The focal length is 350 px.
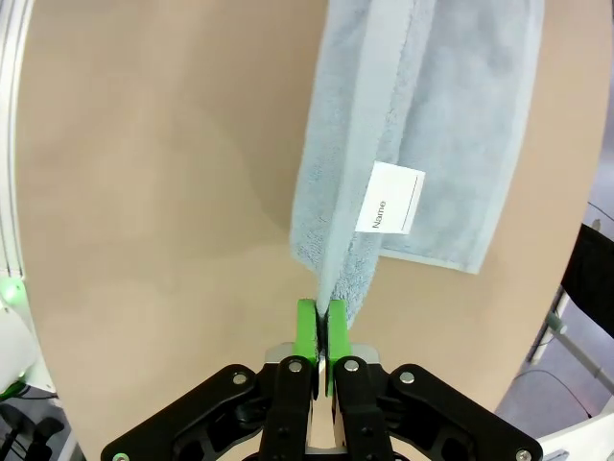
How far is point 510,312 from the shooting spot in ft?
1.136

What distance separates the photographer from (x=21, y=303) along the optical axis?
1.360 ft

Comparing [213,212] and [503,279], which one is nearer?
[213,212]

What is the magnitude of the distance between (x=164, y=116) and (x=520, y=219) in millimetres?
339

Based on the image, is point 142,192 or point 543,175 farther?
point 543,175

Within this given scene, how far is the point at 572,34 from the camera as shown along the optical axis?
0.786 feet

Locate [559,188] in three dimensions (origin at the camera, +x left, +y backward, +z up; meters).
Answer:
(-0.265, -0.299, 0.053)

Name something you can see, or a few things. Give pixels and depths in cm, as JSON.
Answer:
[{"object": "towel", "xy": [422, 126], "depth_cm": 26.4}]

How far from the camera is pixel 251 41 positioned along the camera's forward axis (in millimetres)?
231

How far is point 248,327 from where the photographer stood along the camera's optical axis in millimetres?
314

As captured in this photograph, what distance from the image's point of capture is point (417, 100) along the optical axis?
0.840 ft

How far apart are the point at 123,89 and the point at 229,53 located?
9.0 cm

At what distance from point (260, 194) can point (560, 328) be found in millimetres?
1771

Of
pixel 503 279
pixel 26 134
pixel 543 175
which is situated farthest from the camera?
pixel 503 279

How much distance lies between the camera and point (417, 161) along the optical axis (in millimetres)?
274

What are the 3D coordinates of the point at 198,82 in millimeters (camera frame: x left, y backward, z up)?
(84, -237, 119)

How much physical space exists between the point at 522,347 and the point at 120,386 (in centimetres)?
48.7

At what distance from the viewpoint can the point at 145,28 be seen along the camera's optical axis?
216mm
